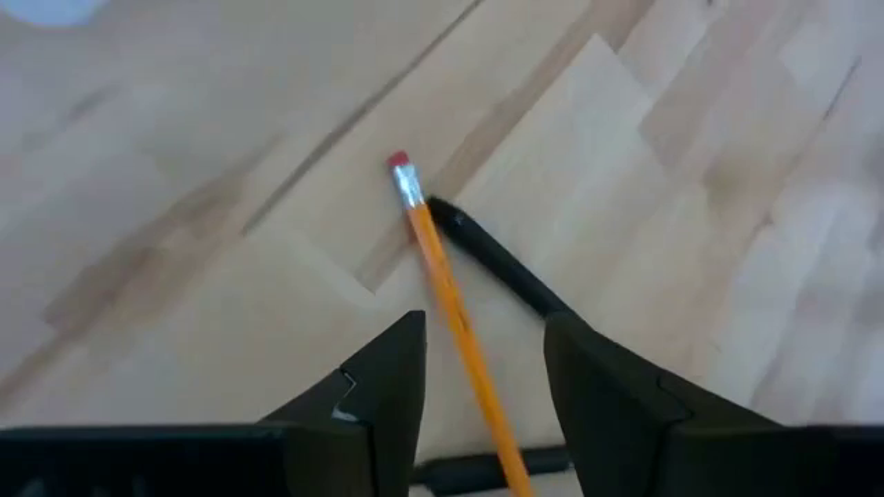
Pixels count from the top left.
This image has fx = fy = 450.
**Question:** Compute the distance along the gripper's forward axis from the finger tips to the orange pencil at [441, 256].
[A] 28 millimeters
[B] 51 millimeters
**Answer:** B

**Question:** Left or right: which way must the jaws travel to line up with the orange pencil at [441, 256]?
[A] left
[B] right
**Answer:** A

